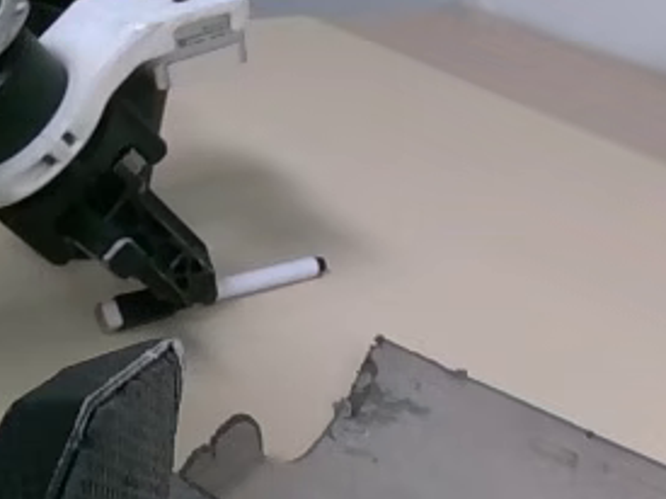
How far off is the spot at (110, 446) from the spot at (553, 492)?
[1] 0.24 m [2] 0.39 m
Answer: 1
Distance of the spot at (422, 323) from the lens?
[1] 0.41 m [2] 0.88 m
Answer: 1
The spot at (165, 20) is less than 0.5 m from camera, true?
[1] Yes [2] No
Answer: 1
Estimate how far from the lens the spot at (37, 420) is.
[1] 0.03 m [2] 0.05 m [3] 0.12 m [4] 0.08 m
Answer: 4
Between the spot at (359, 427) and the spot at (422, 323), how far is it?
[1] 0.02 m [2] 0.18 m [3] 0.09 m [4] 0.05 m
Answer: 3
Is the spot at (359, 427) more in the foreground than the spot at (110, 446)?
[1] No [2] Yes
Answer: 1
More than 0.23 m between the camera and the spot at (553, 492)?
[1] Yes [2] No
Answer: 1
